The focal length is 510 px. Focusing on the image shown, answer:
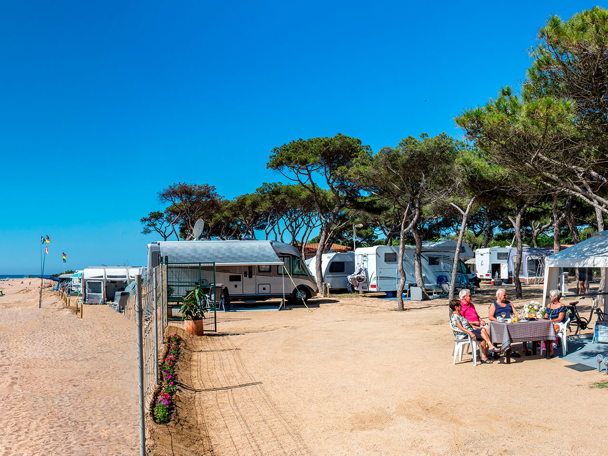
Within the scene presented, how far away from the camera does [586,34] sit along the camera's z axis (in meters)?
6.41

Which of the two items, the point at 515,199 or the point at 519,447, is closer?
the point at 519,447

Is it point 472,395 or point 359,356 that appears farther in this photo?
point 359,356

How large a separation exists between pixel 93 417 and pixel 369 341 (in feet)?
17.2

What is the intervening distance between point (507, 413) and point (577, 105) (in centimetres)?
426

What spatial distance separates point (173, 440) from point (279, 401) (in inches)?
60.9

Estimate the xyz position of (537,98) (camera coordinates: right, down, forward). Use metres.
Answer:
(3.15, -1.77, 7.35)

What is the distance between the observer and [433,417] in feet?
16.2

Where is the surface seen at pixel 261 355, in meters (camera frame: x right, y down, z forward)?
(-0.70, 2.05, 8.23)

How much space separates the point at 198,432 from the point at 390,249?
49.8 feet

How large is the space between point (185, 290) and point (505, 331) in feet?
30.5

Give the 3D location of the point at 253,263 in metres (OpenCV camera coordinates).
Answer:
(-1.51, 1.07, 15.09)

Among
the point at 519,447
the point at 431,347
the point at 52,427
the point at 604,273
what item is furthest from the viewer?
the point at 604,273

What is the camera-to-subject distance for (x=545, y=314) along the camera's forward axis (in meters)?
8.15

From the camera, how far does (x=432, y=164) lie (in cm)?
1658

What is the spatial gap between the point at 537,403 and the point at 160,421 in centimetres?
370

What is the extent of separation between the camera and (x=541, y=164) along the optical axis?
298 inches

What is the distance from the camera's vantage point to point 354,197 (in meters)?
24.0

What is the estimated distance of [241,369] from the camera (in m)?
7.22

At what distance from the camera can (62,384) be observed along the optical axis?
7.21 meters

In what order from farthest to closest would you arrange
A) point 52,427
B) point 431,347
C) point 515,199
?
point 515,199
point 431,347
point 52,427

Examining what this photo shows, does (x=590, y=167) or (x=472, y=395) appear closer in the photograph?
(x=472, y=395)

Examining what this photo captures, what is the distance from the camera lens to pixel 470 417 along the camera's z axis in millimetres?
4932
